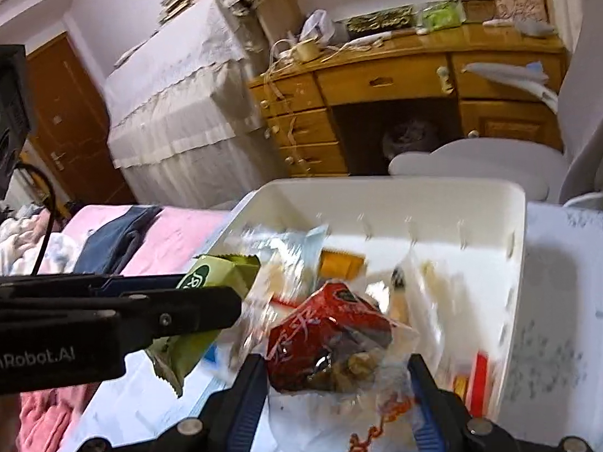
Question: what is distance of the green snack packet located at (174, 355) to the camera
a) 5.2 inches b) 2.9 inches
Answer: a

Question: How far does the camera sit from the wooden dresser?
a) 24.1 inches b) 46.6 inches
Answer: b

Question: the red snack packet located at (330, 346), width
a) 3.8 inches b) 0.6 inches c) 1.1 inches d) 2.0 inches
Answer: d

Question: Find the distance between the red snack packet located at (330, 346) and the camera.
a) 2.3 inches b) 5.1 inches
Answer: b

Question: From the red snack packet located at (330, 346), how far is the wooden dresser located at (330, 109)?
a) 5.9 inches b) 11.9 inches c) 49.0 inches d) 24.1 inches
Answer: c

